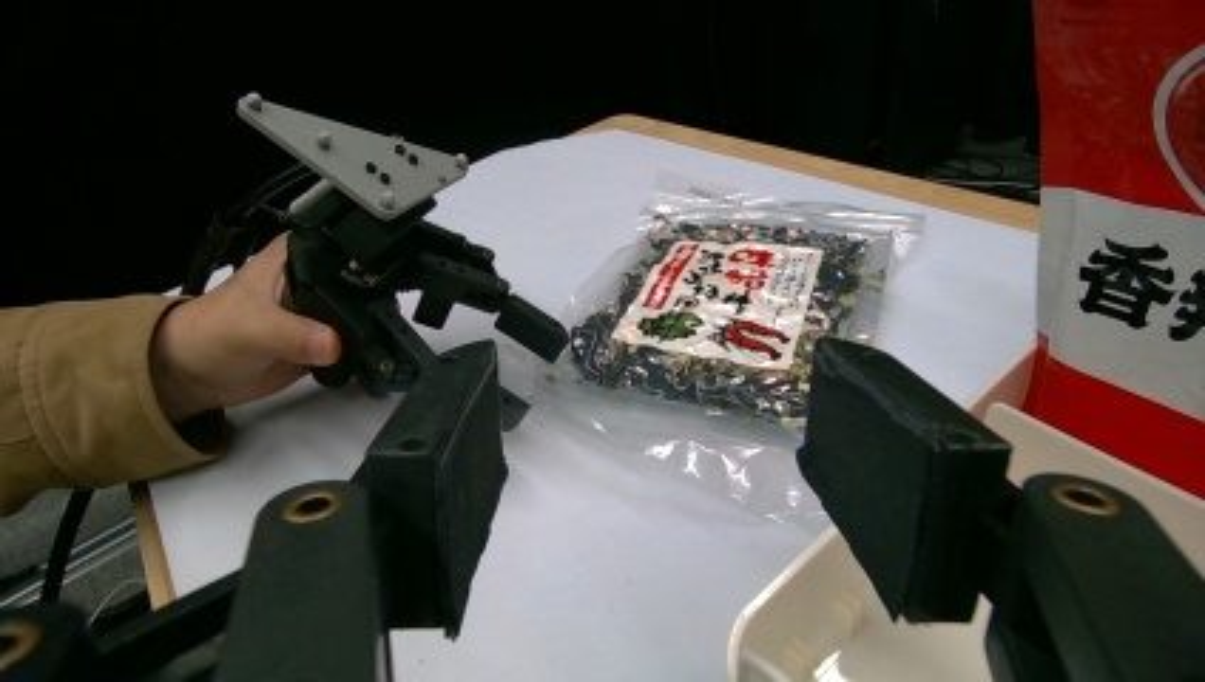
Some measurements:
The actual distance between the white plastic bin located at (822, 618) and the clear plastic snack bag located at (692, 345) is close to 0.163 metres.
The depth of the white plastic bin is 0.202 metres.
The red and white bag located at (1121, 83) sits 0.177 metres from the camera.
